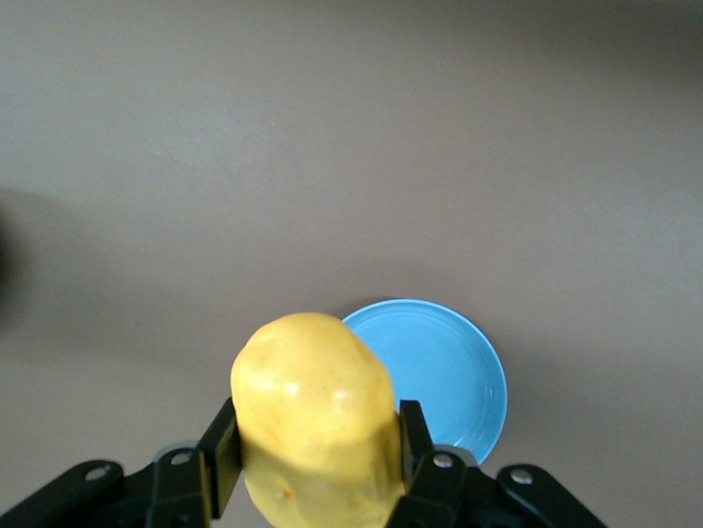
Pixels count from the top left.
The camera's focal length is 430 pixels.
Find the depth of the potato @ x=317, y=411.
Approx. 12.3cm.
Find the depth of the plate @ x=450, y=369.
Approx. 42.7cm.
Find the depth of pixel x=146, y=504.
Approx. 10.4cm.
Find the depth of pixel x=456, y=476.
Approx. 10.8cm.
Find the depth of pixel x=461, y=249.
Approx. 42.4cm.
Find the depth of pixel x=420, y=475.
Approx. 10.9cm.
